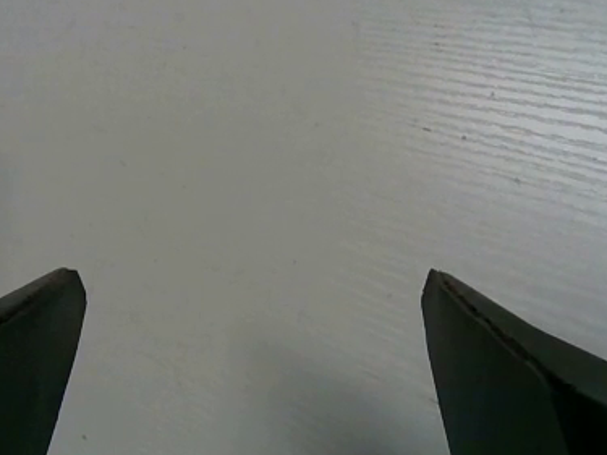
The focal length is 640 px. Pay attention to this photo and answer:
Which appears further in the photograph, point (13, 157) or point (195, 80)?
point (13, 157)

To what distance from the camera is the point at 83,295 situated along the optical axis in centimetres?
15.3

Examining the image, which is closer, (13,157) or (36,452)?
(36,452)

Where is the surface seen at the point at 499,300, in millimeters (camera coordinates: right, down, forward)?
(65, 24, 214)

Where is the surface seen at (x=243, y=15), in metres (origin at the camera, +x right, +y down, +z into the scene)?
(-0.026, -0.091, 0.269)

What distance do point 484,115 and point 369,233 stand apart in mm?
58

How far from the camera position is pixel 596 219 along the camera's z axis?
0.663ft

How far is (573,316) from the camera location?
0.20 m

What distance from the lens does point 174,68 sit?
285mm

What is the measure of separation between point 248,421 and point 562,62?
177 mm

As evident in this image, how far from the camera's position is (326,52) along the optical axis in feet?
0.82

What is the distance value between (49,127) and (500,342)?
0.28 metres

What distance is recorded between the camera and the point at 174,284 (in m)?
0.28

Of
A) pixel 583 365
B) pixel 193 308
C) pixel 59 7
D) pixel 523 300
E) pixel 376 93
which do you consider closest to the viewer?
pixel 583 365

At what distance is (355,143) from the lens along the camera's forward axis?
24.2 cm

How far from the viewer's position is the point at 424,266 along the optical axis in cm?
22.7

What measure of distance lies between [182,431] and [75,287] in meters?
0.15

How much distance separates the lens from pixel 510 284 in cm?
21.3

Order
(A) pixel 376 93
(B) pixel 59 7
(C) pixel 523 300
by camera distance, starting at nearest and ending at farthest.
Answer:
(C) pixel 523 300
(A) pixel 376 93
(B) pixel 59 7

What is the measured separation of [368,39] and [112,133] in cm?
13.2

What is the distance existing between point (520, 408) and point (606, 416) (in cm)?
2.4

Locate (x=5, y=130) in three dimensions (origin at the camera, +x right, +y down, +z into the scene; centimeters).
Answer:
(-16.2, -5.3, 33.7)

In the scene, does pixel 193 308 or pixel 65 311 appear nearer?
pixel 65 311
